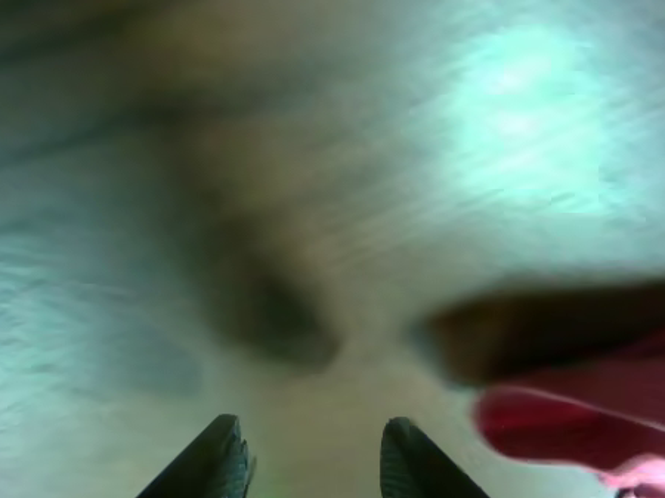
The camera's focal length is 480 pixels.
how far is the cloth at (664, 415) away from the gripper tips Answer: 66 mm
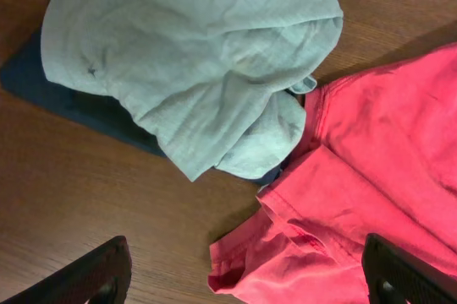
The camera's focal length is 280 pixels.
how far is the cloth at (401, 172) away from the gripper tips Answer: 235 mm
